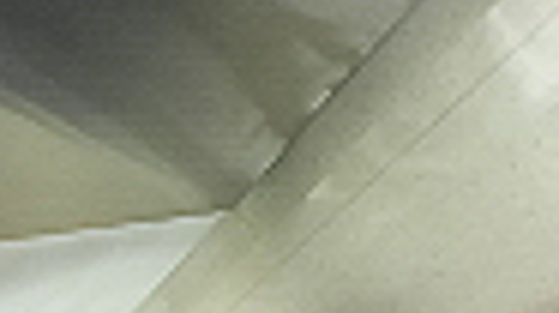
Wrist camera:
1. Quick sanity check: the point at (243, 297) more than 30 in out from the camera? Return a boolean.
True
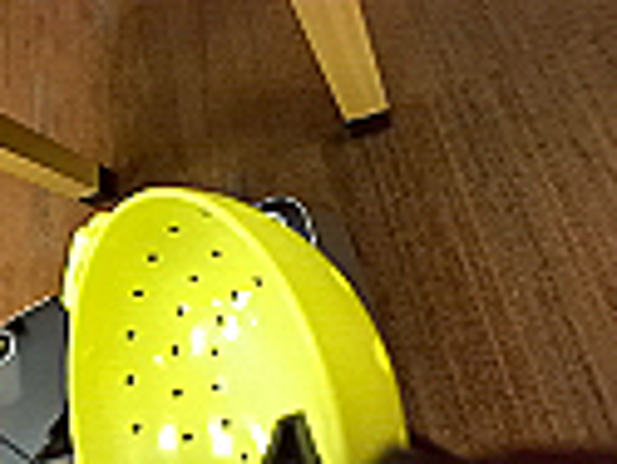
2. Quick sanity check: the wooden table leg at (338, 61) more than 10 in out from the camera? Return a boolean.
True
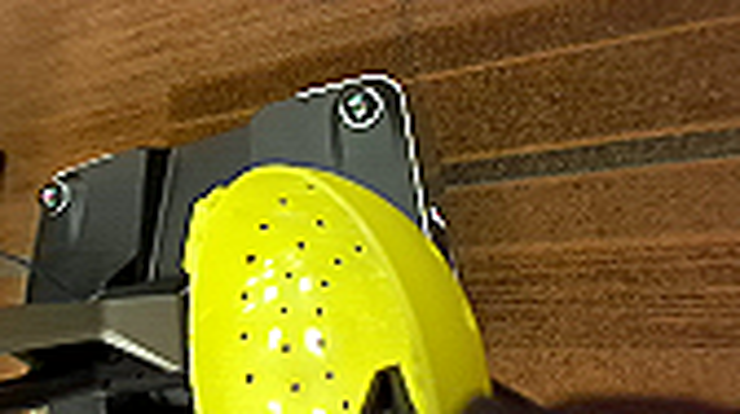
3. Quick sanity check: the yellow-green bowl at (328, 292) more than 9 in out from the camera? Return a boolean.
False
